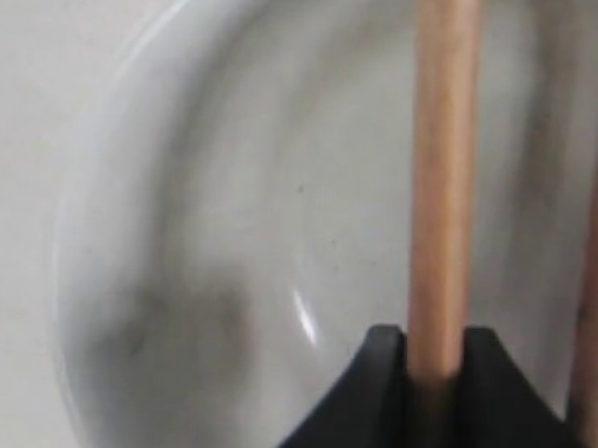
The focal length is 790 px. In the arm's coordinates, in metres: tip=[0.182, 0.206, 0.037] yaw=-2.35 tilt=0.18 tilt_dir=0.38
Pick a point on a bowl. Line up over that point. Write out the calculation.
Bowl: at (235, 224)
Spot straight below the gripper: (448, 305)
Offset right in the picture ~ -0.040 m
Offset up in the picture ~ 0.016 m
Picture right, in the arm's axes = (cos(yaw), sin(yaw)) = (cos(-2.35), sin(-2.35)) = (-0.703, -0.711)
Picture up, in the arm's axes = (-sin(yaw), cos(yaw)) = (0.711, -0.703)
Move = offset right * picture right + offset up * picture up = -0.040 * (-0.703, -0.711) + 0.016 * (0.711, -0.703) = (0.039, 0.017) m
Goal = tip + move = (0.182, 0.206) + (0.039, 0.017) = (0.221, 0.223) m
Length of the move = sqrt(0.039**2 + 0.017**2) = 0.043 m
Lined up before the move (within 0.02 m)? 0.043 >= 0.02, so no
